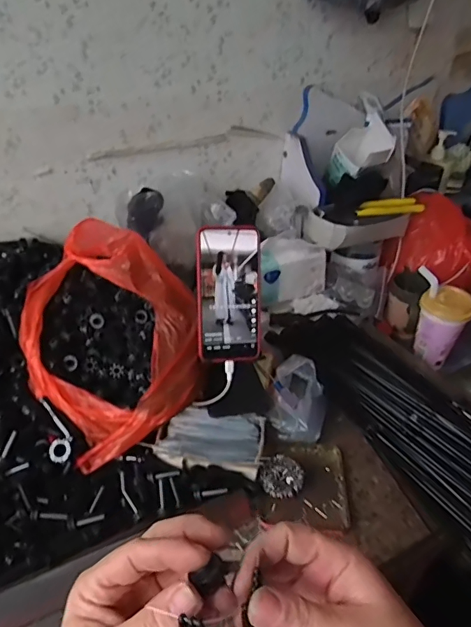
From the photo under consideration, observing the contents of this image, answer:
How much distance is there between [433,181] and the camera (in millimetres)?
1041

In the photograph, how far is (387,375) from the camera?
64.5 centimetres

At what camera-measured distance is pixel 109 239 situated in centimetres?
64.0

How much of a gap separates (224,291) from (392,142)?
1.786ft

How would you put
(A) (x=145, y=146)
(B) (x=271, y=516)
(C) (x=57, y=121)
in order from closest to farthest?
(B) (x=271, y=516), (C) (x=57, y=121), (A) (x=145, y=146)

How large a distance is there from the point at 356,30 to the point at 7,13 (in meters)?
0.624

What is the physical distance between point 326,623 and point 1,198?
74.9 cm

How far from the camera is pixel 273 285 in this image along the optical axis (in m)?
0.812

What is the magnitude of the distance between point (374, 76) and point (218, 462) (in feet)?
2.862

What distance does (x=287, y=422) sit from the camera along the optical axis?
1.952 feet

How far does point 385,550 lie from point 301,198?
658 mm

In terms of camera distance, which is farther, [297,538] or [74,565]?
[74,565]

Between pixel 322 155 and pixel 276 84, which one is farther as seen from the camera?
pixel 322 155

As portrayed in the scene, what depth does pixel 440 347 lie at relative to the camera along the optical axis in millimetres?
805

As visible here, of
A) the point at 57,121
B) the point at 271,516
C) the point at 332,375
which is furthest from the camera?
the point at 57,121

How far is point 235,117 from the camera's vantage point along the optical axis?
0.890 meters

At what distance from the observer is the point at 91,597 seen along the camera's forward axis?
234 mm

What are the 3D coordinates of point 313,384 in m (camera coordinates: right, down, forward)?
(0.108, 0.100, 0.650)

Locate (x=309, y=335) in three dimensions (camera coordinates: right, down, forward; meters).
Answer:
(0.110, 0.035, 0.698)

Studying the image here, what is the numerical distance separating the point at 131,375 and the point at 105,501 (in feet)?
0.498

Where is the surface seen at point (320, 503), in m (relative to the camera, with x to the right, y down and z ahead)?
(0.099, 0.223, 0.538)

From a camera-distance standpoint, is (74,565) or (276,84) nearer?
(74,565)

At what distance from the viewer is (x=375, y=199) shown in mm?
941
